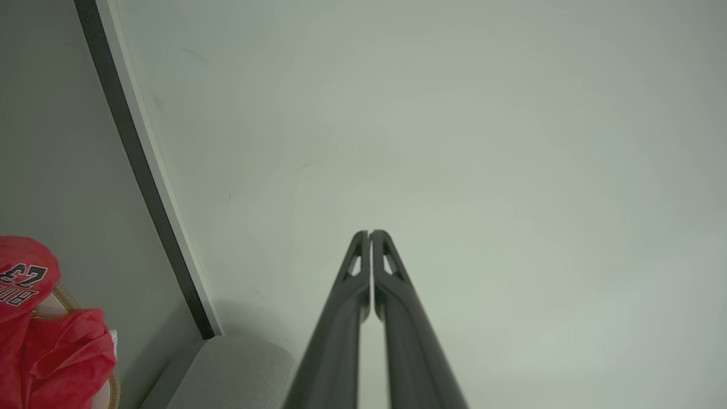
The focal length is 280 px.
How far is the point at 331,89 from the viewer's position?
0.507 meters

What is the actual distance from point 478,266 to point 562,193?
0.810 ft

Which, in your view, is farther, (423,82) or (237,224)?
(237,224)

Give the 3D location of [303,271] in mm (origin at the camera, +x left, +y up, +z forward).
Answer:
(155, -142, 713)

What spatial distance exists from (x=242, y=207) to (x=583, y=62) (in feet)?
2.377

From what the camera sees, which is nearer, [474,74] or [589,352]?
[474,74]

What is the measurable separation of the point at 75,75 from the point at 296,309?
0.680 m

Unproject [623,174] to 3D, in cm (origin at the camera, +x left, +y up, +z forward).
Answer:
(-54.7, 8.9, 56.5)

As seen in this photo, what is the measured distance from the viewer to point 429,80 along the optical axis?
0.497m

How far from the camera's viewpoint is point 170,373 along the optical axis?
0.617m

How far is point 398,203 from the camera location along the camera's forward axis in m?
0.615

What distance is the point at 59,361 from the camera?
0.312 m

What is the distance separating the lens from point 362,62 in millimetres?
485

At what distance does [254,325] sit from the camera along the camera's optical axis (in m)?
0.817

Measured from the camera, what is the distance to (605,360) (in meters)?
0.853

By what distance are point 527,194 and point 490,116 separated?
7.76 inches

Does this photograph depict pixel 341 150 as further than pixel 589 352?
No
